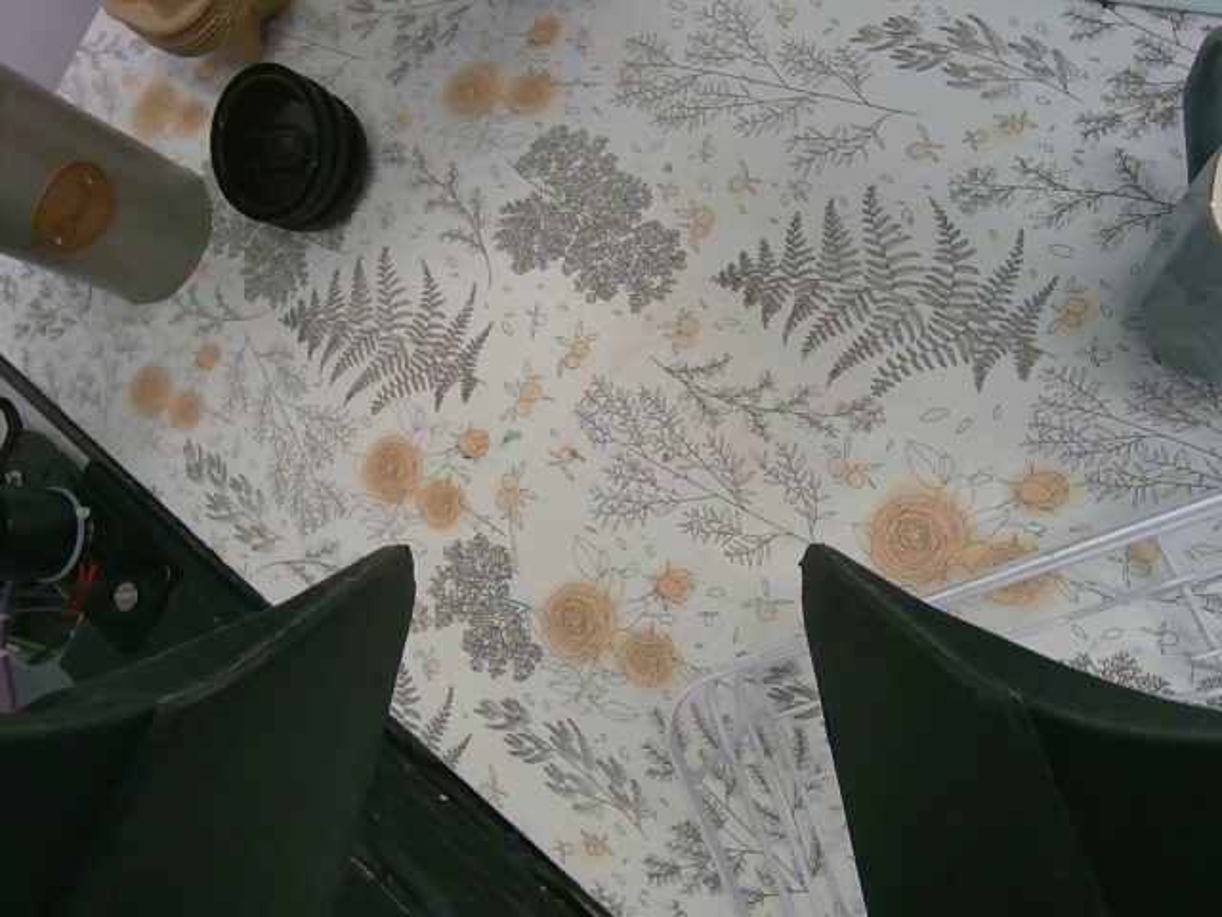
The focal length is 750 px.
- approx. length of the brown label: 0.055 metres
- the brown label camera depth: 0.441 metres
